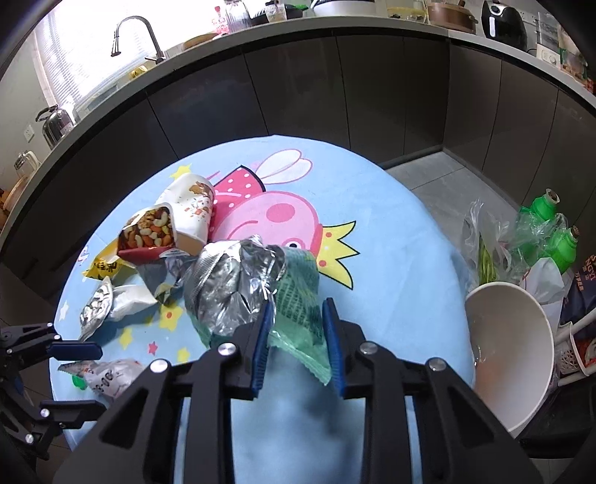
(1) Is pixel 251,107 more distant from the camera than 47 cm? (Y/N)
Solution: Y
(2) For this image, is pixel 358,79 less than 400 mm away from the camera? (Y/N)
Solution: N
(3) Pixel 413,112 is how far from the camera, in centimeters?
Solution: Measured from the camera, pixel 413,112 is 89.6 cm away.
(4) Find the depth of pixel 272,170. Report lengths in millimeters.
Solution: The range from the camera to pixel 272,170 is 274 mm.
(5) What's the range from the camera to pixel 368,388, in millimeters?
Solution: The z-distance from the camera to pixel 368,388 is 62 mm.
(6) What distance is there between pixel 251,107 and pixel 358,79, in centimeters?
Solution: Pixel 251,107 and pixel 358,79 sit about 44.2 cm from each other.
